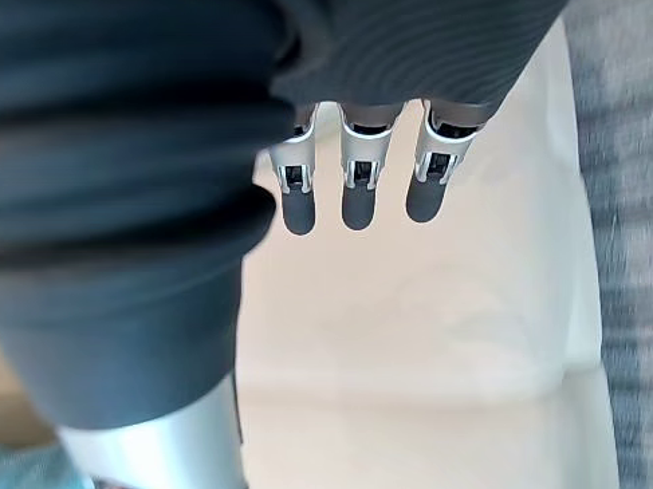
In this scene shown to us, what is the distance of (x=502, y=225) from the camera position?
27.8 cm

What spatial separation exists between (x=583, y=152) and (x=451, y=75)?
0.49 m

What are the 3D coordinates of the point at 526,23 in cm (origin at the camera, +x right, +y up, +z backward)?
(3.5, 3.8, -7.2)

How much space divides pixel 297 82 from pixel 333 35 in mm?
12

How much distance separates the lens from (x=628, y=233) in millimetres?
454

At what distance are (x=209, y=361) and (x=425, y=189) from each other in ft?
0.39

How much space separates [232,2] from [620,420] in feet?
1.93

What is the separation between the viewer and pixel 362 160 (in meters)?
0.15

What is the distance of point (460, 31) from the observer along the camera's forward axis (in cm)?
7.0

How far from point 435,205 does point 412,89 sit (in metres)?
0.09

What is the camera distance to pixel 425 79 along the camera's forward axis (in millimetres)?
81

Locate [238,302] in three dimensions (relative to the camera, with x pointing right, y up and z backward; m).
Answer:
(-0.015, -0.010, -0.069)

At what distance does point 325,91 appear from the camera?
3.11 inches

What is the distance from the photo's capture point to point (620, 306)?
45.8 centimetres

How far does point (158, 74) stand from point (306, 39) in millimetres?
22

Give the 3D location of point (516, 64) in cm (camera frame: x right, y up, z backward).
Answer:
(3.9, 3.7, -8.5)

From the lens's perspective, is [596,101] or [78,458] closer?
[78,458]

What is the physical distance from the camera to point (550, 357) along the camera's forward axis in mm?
291

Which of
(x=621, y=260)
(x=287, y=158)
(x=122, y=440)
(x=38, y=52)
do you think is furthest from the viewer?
(x=621, y=260)

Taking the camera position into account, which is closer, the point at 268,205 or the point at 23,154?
the point at 23,154

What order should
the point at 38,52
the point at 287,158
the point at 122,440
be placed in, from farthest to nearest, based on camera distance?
the point at 287,158, the point at 122,440, the point at 38,52

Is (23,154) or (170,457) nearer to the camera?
(23,154)

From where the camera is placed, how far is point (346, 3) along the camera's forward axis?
0.06 meters
